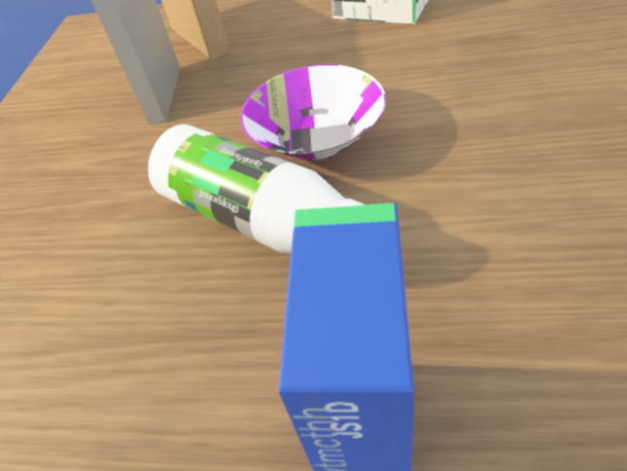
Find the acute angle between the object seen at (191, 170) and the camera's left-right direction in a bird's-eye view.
34°
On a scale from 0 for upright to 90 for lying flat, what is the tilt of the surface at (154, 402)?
90°
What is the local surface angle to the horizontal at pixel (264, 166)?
7°
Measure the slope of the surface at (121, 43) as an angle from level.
90°
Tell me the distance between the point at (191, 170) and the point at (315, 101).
11 centimeters
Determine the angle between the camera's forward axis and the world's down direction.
41°
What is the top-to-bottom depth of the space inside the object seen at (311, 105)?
2 centimeters
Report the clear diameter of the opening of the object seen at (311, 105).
8 centimeters
